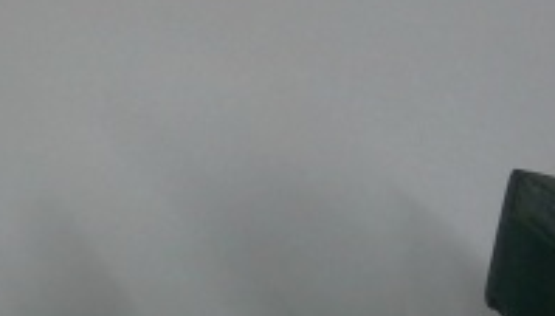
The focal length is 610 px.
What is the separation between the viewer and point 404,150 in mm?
167

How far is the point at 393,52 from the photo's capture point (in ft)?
0.62

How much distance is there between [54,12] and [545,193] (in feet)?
0.52

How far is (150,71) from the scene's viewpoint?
0.586 ft

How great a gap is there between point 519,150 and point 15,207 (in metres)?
0.13

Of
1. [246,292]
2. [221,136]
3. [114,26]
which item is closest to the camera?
[246,292]

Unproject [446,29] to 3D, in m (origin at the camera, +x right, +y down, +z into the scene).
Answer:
(0.050, -0.039, 0.196)

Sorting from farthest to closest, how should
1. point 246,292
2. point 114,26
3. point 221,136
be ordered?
1. point 114,26
2. point 221,136
3. point 246,292

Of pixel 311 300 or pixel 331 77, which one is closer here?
pixel 311 300

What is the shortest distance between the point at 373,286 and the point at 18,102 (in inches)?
4.28

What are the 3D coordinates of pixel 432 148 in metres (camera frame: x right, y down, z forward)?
(0.039, -0.002, 0.168)

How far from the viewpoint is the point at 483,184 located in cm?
16.2

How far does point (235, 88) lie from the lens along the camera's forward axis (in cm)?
17.7

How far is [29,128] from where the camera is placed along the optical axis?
16.3 cm

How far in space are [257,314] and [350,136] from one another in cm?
5.7

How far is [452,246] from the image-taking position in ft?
0.49

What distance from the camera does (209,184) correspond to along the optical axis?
156 mm

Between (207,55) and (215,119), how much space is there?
0.03 m

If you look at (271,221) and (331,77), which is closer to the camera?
(271,221)

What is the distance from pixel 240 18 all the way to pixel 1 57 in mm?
76

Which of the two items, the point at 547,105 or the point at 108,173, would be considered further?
the point at 547,105

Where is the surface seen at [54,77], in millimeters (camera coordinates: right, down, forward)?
(-66, -24, 174)

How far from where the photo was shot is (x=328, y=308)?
0.14 meters
